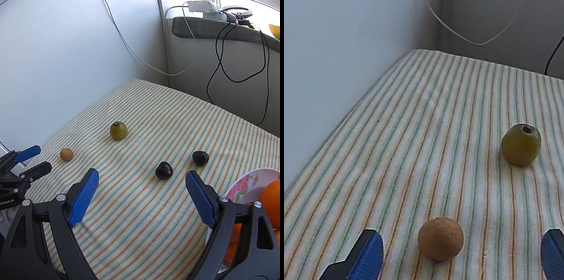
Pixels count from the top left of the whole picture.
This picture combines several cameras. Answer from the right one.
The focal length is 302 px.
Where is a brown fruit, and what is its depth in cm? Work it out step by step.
Pixel: (440, 239)
Endpoints: (417, 239), (464, 239)
Span in the image = 464 − 417 = 47 px
Actual span ≈ 2.5 cm
Distance from the camera = focal length × actual span ÷ span in the image = 302 × 2.5 ÷ 47 = 16.1 cm
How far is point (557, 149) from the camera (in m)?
0.27
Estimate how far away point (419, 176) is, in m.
0.21
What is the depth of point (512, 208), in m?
0.20
